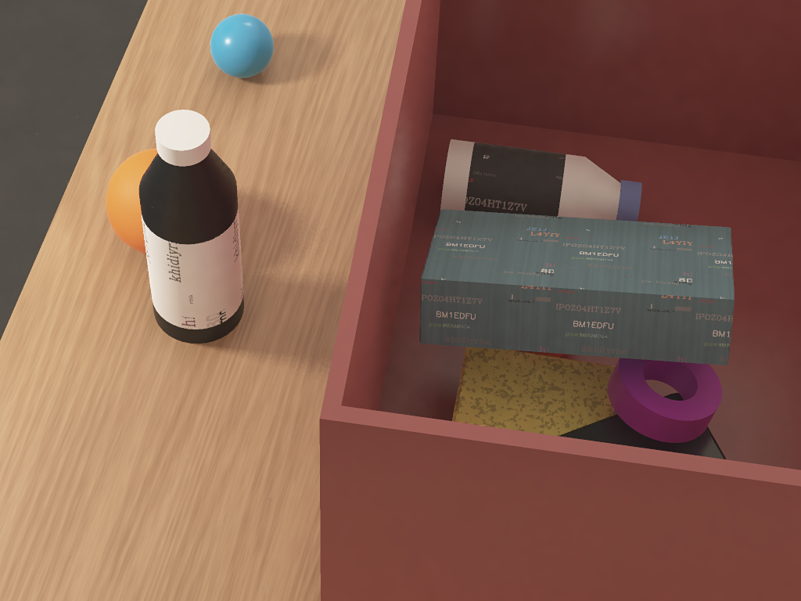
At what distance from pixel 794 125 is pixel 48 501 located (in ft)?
1.739

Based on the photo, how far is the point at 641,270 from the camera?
1.007 m

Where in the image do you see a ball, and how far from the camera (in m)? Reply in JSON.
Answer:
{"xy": [242, 45], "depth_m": 1.233}

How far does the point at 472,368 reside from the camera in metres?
1.080

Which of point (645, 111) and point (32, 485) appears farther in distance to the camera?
point (645, 111)

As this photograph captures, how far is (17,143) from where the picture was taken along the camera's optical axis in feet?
6.744

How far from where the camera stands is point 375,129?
1242 millimetres

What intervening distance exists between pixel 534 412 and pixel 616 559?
0.174 meters

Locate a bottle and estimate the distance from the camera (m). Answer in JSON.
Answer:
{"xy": [192, 232], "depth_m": 1.047}

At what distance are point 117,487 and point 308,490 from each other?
11.0 centimetres

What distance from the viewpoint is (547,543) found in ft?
2.953

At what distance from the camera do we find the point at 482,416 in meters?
1.060

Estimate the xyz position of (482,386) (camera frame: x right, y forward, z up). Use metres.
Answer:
(0.047, 1.072, -0.050)

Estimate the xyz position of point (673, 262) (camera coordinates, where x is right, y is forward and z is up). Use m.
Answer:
(0.149, 1.016, 0.021)

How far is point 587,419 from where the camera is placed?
1.061m

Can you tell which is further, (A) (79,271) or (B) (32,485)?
(A) (79,271)

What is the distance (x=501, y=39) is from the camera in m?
1.183

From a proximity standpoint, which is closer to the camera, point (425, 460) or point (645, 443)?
point (425, 460)

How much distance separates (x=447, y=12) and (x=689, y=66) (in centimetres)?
15.8
